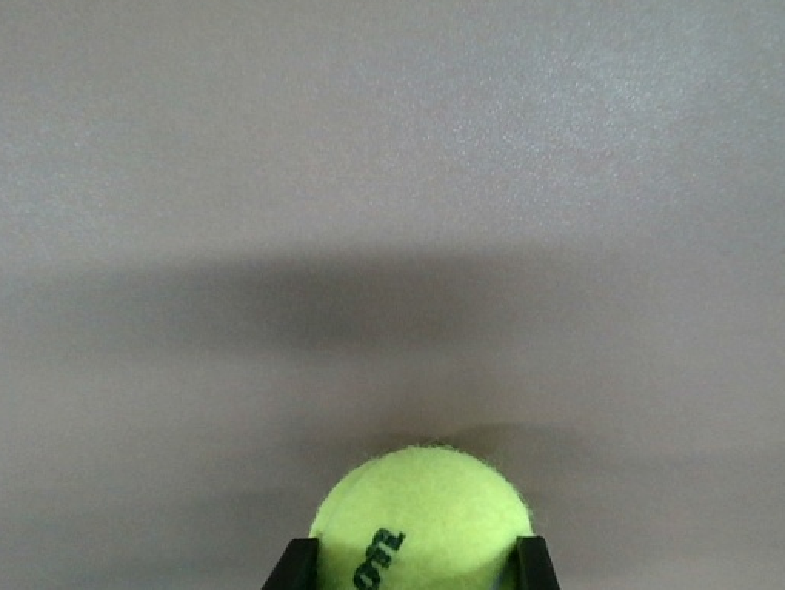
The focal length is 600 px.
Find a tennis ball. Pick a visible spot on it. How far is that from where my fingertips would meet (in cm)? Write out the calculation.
Where the fingertips would meet: at (416, 566), depth ≈ 16.4 cm
Tennis ball: at (416, 532), depth ≈ 13.7 cm
Ahead = object depth - fingertip depth = 13.7 - 16.4 = -2.7 cm
Right of the fingertips ≈ 0.2 cm
Down from the fingertips ≈ -1.7 cm
Distance = √(ahead² + right² + down²) = √((-2.7)² + 0.2² + (-1.7)²) = 3.2 cm
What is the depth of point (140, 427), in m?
0.188
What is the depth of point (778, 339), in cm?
17.6
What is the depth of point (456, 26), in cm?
15.9
